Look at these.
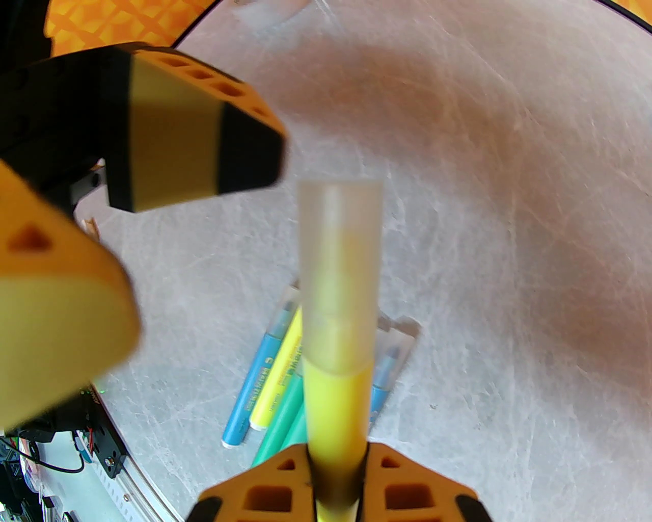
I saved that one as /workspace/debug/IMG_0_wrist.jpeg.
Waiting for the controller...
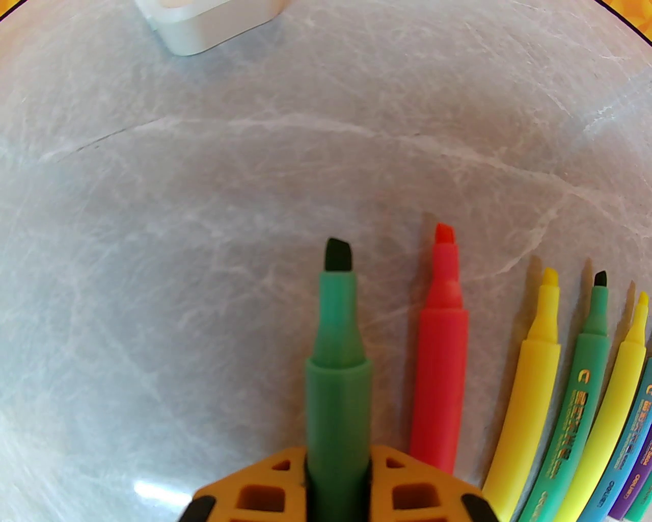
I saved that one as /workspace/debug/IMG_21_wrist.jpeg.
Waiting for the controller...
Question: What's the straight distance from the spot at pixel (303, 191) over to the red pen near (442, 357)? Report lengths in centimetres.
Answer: Roughly 6.5 cm

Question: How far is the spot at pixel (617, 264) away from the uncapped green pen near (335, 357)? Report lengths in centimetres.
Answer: Roughly 13.9 cm

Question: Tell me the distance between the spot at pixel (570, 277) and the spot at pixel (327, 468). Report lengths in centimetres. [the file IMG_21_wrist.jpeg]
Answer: Roughly 11.2 cm

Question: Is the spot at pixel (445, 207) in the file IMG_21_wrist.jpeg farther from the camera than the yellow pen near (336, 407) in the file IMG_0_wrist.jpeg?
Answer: Yes

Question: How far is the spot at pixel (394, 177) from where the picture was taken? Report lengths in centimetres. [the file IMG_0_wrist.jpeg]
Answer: Roughly 22.2 cm

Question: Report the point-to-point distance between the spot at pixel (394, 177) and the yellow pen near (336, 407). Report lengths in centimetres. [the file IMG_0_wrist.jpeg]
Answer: Roughly 18.8 cm

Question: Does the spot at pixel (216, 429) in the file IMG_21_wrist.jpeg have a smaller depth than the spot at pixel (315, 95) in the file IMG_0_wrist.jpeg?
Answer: Yes

